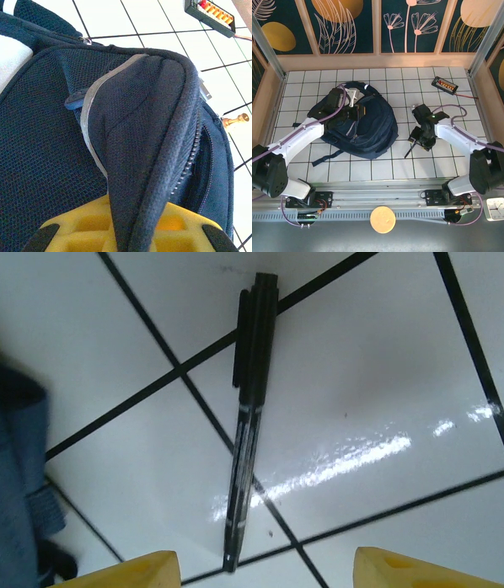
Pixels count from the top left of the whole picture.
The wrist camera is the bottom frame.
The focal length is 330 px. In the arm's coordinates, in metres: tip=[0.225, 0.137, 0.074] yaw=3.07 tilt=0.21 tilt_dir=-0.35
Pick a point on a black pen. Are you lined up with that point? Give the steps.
Black pen: at (246, 416)
Spot straight below the gripper: (290, 469)
Gap right in the image ≈ -0.017 m
Gap up in the image ≈ 0.026 m
Image right, in the arm's axes = (cos(yaw), sin(yaw)) = (cos(3.07), sin(3.07)) = (-0.997, 0.072)
Image up, in the arm's axes = (-sin(yaw), cos(yaw)) = (-0.072, -0.997)
Move = gap right × image right + gap up × image up = -0.017 × (-0.997, 0.072) + 0.026 × (-0.072, -0.997) = (0.015, -0.027) m
New position = tip + move = (0.225, 0.137) + (0.015, -0.027) = (0.240, 0.110) m
Distance to move = √(0.015² + (-0.027)²) = 0.031 m
Lined up (within 0.02 m)? 0.031 ≥ 0.02, so no
